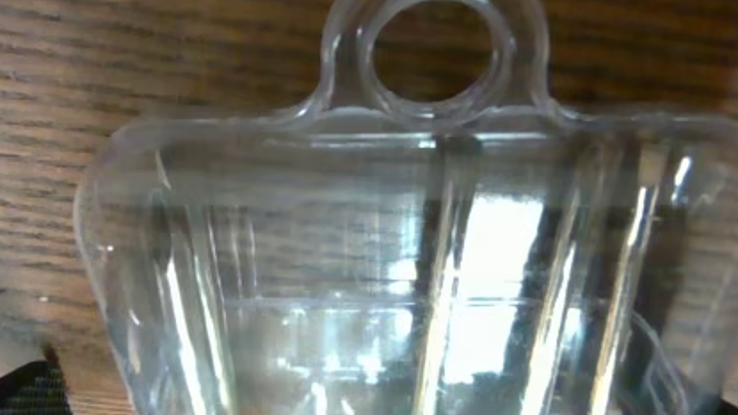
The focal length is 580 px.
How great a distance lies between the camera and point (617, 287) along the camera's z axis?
8.6 centimetres

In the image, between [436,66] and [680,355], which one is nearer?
[436,66]

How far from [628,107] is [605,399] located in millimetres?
49

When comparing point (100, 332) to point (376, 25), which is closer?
point (376, 25)

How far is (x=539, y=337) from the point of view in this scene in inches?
3.52

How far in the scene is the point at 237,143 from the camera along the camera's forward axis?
0.237ft

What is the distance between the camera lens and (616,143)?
0.242 feet

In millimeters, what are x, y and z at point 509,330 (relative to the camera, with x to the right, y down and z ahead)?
(21, 18, 89)

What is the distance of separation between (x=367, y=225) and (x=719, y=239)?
0.162 ft

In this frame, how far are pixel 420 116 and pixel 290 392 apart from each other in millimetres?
51

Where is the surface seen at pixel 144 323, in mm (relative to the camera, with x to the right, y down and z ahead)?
(-34, 18, 88)

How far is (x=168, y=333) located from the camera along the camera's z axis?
0.291 feet

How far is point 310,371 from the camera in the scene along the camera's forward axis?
9.2cm

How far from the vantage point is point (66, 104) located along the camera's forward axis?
0.069 meters

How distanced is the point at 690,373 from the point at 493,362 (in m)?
0.033

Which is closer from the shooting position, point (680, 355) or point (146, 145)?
point (146, 145)

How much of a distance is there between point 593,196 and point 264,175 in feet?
0.143

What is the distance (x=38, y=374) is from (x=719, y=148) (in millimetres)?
101

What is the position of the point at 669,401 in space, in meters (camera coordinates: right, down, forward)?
(0.044, 0.028, 0.088)

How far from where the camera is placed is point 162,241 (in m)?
0.081

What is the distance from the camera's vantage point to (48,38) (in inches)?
2.52
